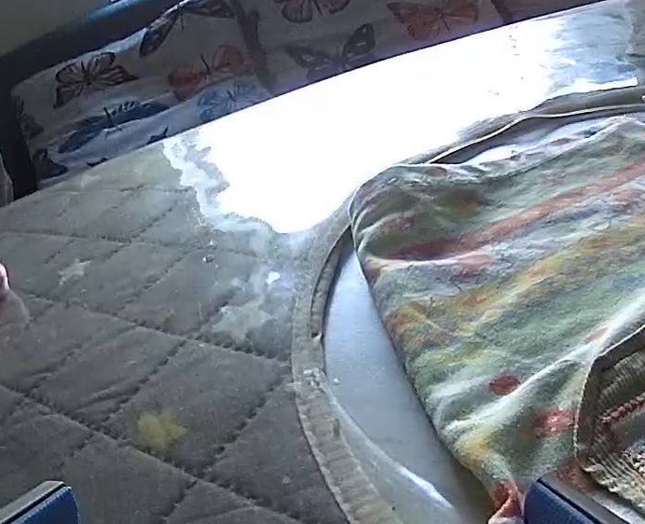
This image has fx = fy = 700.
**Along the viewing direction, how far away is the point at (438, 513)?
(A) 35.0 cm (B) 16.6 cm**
B

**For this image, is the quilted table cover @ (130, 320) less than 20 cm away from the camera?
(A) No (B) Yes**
A

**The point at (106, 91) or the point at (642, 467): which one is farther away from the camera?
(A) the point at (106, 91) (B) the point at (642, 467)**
A

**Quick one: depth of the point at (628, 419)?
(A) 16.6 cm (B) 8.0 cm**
A

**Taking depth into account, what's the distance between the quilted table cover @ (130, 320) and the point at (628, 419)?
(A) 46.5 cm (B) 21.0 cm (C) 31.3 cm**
B

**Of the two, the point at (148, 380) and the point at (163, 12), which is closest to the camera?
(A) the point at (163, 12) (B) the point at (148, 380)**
B

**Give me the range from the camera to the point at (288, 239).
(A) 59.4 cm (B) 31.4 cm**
B

